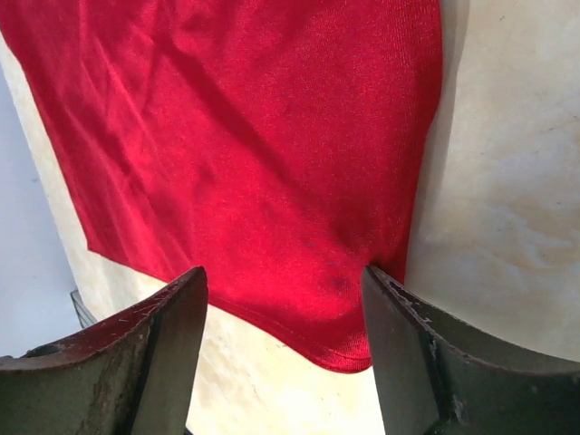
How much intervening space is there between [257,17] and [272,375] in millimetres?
191

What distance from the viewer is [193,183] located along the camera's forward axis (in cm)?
22.6

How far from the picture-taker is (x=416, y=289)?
134mm

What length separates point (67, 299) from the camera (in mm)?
696

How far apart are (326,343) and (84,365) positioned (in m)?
0.134

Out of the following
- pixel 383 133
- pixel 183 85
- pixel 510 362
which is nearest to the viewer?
pixel 510 362

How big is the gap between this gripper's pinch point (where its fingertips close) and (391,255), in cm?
4.0

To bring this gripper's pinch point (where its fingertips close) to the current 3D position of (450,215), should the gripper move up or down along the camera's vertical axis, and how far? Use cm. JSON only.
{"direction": "up", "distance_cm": 2.2}

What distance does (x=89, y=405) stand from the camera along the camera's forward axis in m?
0.061

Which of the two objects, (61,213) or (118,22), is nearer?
(118,22)

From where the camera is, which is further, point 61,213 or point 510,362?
point 61,213

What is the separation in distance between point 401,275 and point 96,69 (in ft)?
0.827

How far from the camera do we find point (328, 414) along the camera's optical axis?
203 millimetres

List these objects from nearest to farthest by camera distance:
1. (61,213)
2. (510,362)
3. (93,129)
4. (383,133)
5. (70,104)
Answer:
1. (510,362)
2. (383,133)
3. (93,129)
4. (70,104)
5. (61,213)

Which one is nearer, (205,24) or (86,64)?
(205,24)

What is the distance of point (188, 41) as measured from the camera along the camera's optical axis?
0.182m

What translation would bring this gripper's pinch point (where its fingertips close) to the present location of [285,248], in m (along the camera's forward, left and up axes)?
(0.033, 0.000, 0.007)

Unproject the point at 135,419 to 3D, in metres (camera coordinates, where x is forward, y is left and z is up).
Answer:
(0.079, 0.031, -0.041)

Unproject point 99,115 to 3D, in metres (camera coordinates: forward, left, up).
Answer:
(0.299, 0.145, 0.077)

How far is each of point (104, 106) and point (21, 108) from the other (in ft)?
1.042

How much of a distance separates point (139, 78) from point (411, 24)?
0.178 m

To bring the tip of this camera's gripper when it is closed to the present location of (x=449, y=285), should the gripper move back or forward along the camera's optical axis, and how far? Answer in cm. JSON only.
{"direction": "back", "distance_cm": 2.5}

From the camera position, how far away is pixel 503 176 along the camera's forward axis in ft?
0.330

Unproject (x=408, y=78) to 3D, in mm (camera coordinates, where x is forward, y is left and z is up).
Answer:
(109, -33, 39)

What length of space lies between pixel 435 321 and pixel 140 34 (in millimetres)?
207

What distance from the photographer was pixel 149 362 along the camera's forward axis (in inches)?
3.39

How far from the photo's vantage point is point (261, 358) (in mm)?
237
